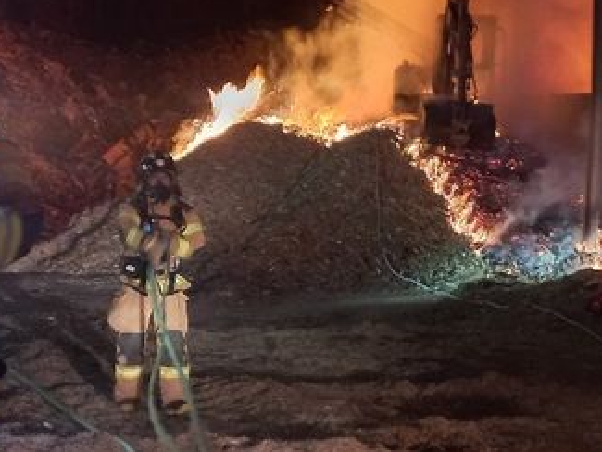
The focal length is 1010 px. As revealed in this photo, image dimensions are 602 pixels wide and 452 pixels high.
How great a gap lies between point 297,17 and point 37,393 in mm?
22940

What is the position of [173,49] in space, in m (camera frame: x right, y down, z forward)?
(-3.24, -4.51, 26.13)

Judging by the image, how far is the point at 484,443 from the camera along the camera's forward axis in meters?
6.34

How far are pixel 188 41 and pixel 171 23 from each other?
0.65 metres

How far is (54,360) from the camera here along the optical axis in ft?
29.0

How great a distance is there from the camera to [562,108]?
2194 centimetres

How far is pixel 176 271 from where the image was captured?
23.2 ft

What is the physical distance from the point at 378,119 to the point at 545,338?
42.6ft

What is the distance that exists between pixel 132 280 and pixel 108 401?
1.07 metres

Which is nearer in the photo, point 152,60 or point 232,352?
point 232,352

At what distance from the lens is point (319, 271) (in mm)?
14410

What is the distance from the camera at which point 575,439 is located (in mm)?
6454

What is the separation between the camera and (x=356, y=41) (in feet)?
84.8

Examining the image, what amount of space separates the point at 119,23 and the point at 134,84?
9.15 feet

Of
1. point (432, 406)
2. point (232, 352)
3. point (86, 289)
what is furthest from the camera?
point (86, 289)

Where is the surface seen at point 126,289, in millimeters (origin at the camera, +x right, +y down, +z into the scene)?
(-1196, 443, 7072)

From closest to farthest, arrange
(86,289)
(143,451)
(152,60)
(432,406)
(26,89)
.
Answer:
(143,451)
(432,406)
(86,289)
(26,89)
(152,60)

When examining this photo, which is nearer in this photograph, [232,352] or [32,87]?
[232,352]

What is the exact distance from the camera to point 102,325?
10725 millimetres

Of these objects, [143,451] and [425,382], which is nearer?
[143,451]

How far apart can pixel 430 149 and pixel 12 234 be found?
16.0 metres

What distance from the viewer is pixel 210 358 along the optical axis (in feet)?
30.4

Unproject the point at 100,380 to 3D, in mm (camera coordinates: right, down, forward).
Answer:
(-1583, 1232, 8147)
